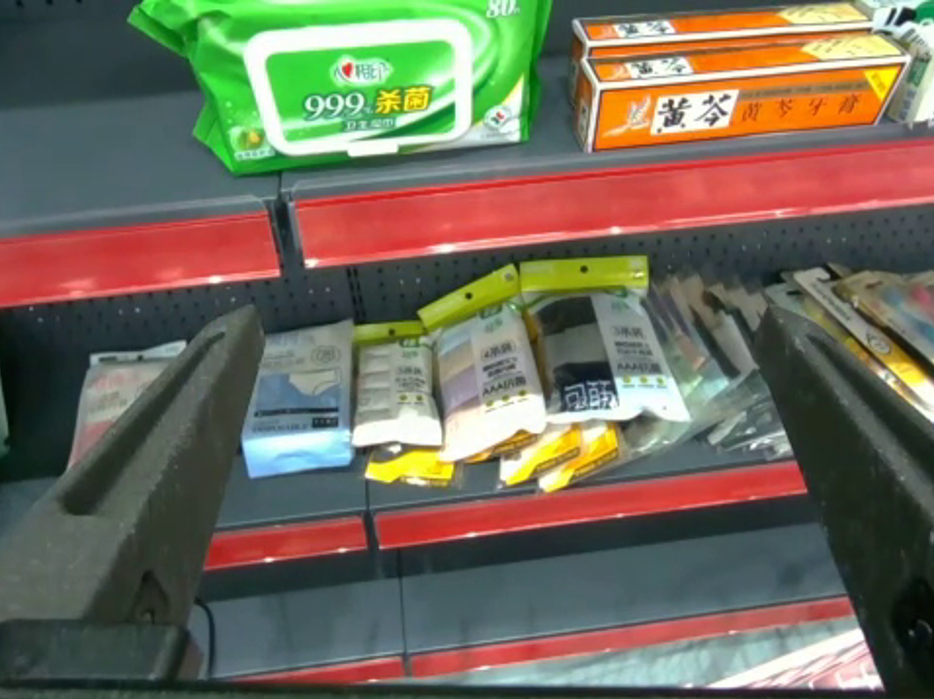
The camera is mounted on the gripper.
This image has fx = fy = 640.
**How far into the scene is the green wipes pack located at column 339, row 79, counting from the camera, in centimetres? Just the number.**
33.2

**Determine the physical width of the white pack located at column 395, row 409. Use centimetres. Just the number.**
8.7

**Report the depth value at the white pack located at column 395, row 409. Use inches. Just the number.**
27.9

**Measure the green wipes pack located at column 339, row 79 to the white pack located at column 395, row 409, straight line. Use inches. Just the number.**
16.9

